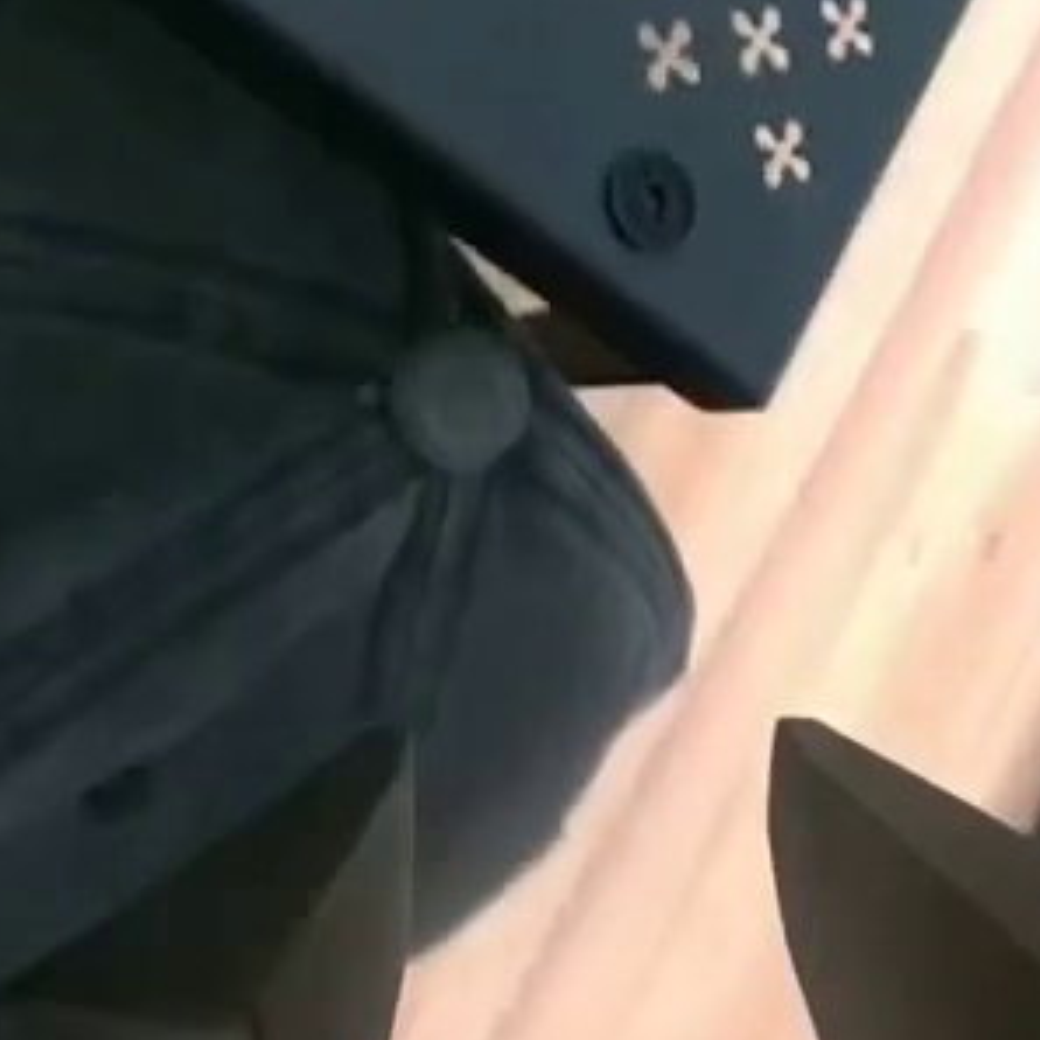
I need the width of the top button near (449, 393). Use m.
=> 0.016 m.
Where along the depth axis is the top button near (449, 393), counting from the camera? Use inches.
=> 5.4 in.
